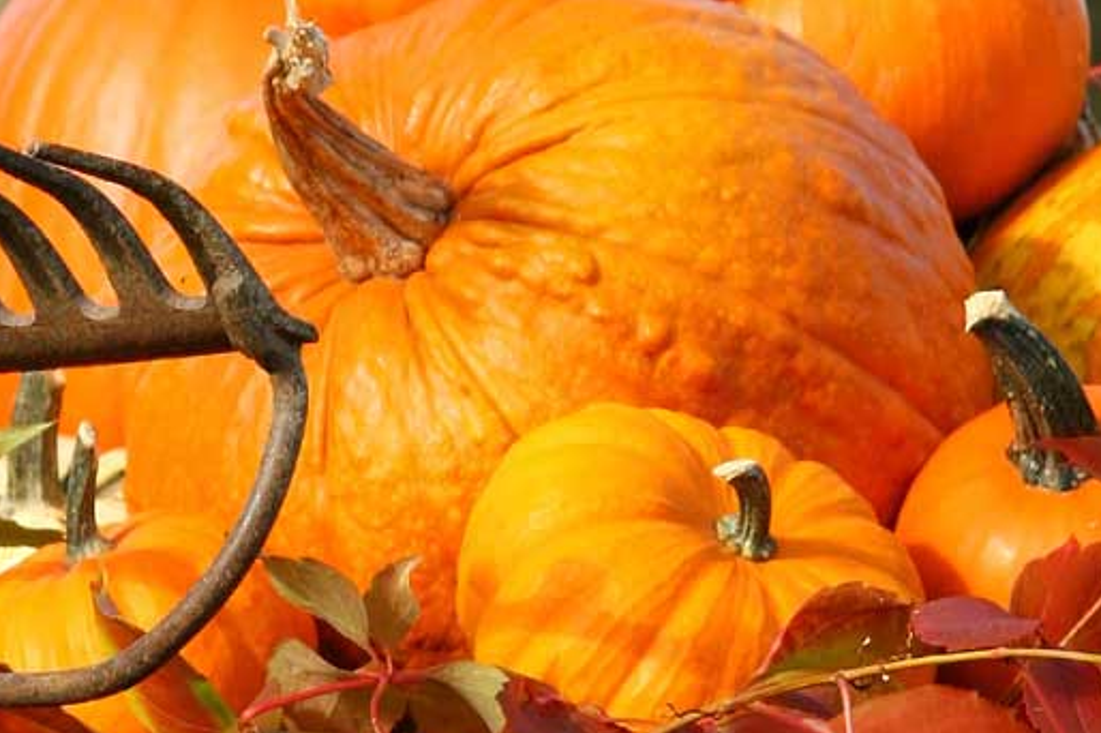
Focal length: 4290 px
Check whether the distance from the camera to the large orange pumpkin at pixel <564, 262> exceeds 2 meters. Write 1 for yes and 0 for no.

0

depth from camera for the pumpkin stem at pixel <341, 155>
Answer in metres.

1.29

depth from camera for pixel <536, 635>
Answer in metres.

1.19

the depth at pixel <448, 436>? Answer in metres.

1.29

